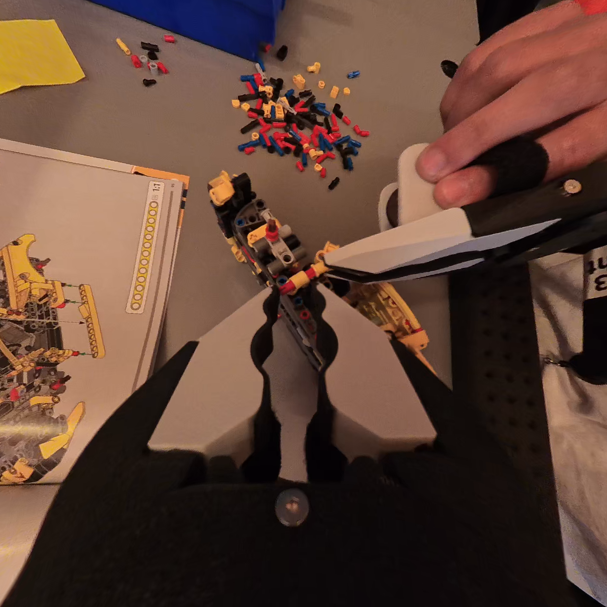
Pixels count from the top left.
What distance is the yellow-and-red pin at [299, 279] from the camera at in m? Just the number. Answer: 0.142
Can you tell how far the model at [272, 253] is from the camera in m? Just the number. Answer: 0.169
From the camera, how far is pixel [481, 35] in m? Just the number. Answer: 0.749
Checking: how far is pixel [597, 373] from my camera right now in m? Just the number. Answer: 0.153
